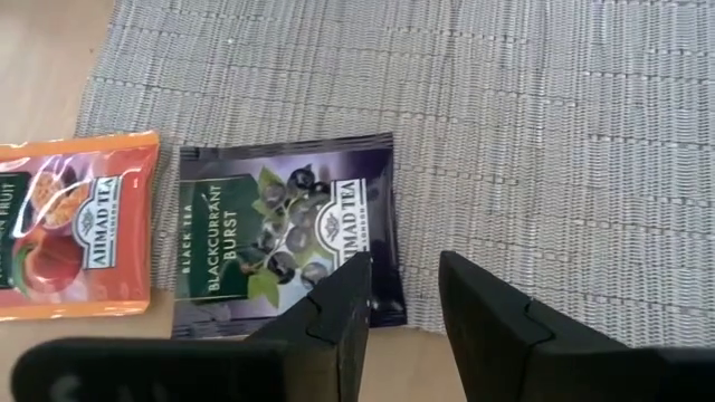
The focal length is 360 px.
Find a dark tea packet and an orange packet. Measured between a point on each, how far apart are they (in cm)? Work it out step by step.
Dark tea packet: pixel (286, 204), depth ≈ 13.0 cm
Orange packet: pixel (75, 182), depth ≈ 13.6 cm
Gap across the image ≈ 8.2 cm
Depth gap = 13.6 - 13.0 = 0.6 cm
Straight-line distance = sqrt(gap across the image^2 + depth gap^2) = sqrt(8.2^2 + 0.6^2) = 8.2 cm
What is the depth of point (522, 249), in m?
0.12
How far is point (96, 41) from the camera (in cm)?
14.9
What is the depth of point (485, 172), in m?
0.13
